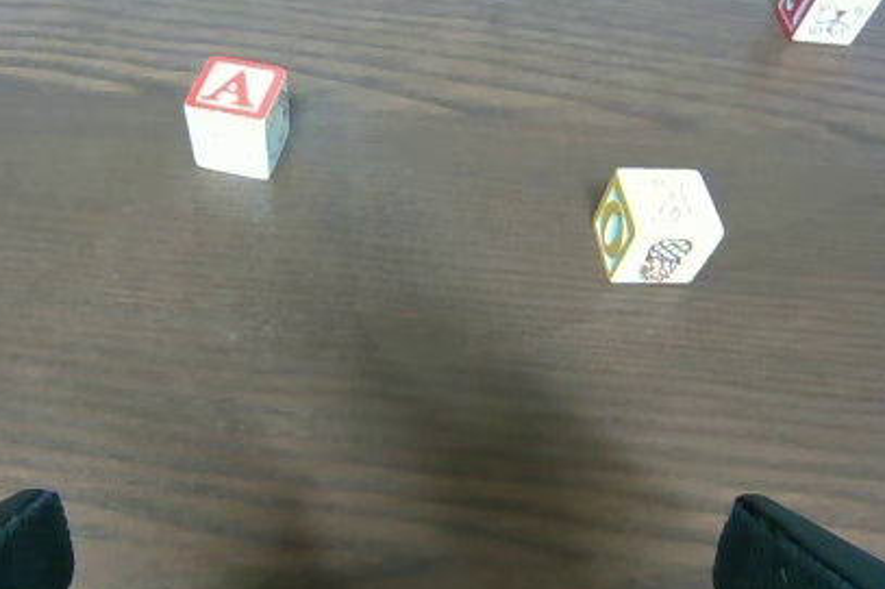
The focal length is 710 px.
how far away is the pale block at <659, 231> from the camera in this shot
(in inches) 9.1 in or so.
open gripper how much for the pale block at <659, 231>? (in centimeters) 4.4 cm, roughly.
